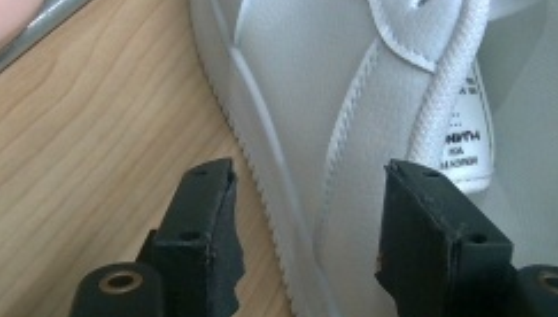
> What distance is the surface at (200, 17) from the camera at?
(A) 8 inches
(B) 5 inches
(A)
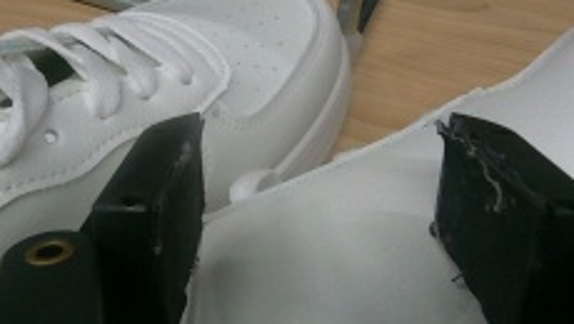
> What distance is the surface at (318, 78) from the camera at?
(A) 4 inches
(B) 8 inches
(B)
